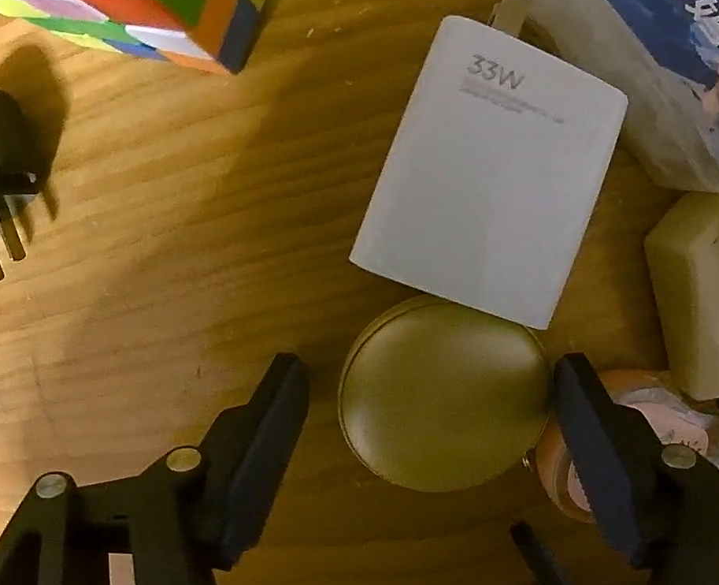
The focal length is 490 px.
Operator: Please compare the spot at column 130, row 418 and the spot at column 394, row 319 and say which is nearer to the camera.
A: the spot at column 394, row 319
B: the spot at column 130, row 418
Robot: A
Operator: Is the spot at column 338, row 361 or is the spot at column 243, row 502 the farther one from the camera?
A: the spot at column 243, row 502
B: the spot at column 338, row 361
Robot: B
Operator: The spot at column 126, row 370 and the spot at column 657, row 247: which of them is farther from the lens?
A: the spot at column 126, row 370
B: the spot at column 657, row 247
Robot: A
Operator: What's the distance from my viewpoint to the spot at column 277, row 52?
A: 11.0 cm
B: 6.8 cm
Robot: A
